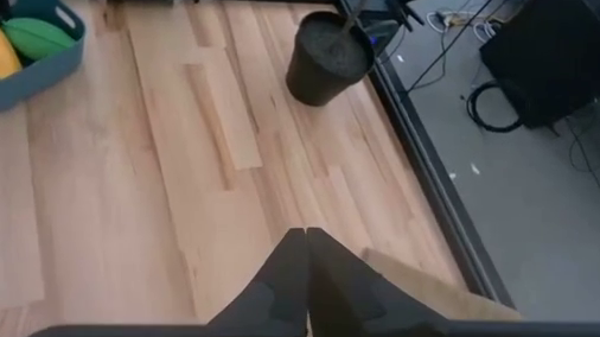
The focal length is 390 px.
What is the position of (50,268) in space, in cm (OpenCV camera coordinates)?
(-25.4, 10.2, 37.0)

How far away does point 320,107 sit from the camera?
61.4 centimetres

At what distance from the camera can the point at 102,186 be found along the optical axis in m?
0.426

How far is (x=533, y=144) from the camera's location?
7.587 feet

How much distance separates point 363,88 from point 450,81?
1.799 meters

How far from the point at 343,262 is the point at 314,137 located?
0.506 m

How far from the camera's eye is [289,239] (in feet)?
0.316

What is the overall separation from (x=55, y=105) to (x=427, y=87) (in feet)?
6.627

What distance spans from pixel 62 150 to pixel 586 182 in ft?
8.975

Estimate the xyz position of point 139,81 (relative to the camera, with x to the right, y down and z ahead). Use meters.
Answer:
(-0.217, -0.117, 0.505)

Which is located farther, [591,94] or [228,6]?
[591,94]

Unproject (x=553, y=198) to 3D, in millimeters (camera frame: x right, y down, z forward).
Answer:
(1361, 164, 2164)

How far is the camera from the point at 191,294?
16.32 inches

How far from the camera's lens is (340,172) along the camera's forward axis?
0.573 meters

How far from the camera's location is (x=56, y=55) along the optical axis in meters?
0.412

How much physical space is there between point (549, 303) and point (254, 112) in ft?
6.152

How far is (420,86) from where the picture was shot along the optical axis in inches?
84.41

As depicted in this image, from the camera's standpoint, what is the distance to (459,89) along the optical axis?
226.9 cm

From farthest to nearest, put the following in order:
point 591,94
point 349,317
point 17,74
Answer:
point 591,94
point 17,74
point 349,317

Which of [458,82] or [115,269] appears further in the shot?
[458,82]

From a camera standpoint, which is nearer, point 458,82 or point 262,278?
point 262,278

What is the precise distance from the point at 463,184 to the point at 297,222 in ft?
5.368

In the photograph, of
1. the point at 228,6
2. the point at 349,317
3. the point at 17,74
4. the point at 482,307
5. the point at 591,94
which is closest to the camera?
the point at 349,317
